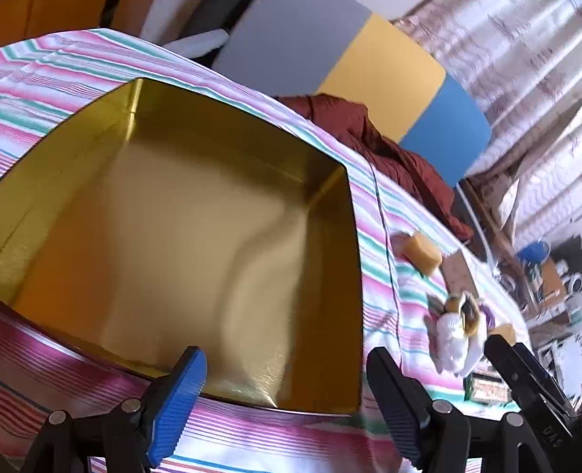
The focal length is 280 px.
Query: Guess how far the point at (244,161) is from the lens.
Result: 31.2 cm.
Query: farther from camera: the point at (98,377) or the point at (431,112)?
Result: The point at (431,112).
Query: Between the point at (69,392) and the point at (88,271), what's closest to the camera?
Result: The point at (69,392).
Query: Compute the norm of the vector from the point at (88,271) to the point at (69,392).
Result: 8.4 cm.
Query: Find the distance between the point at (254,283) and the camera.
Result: 22.0 cm.
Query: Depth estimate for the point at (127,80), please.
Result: 31.6 cm.
